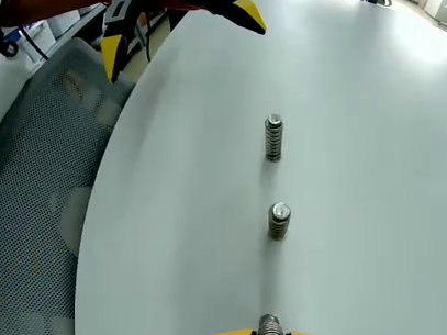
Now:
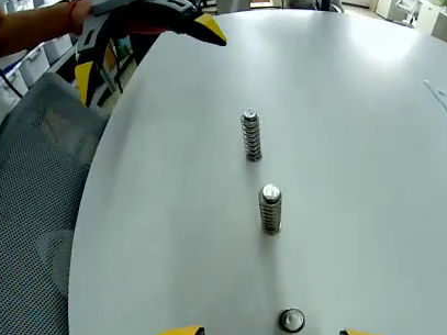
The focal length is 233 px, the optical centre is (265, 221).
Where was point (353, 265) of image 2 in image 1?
[347, 283]
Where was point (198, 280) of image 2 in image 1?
[202, 272]
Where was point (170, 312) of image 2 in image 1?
[173, 296]
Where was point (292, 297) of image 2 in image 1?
[285, 302]
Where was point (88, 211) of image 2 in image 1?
[105, 186]
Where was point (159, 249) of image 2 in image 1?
[170, 236]
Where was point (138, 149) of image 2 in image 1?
[160, 130]
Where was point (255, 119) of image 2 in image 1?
[279, 125]
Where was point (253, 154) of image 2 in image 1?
[273, 154]
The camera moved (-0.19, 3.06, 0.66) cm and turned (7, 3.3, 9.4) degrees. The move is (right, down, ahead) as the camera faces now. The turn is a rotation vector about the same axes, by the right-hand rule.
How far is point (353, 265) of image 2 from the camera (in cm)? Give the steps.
Same point in image 1: (347, 283)
Lens distortion: too large to triangulate
Depth by eye ~ 18.8 cm
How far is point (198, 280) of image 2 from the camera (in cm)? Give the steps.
Same point in image 1: (202, 272)
Lens distortion: small
Corrected for the turn = (202, 272) rotated by (-7, -3.3, -9.4) degrees = (197, 315)
Shift in y = 315 - 280 = 35 px
Pixels from centre = 315 - 221 = 94 px
Depth = (focal length * move down - pixels from centre * move ahead) / shift = (233 * 3.06 - 94 * 0.66) / 35 = (712.98 - 62.04) / 35 = 650.94 / 35 = 18.6 cm
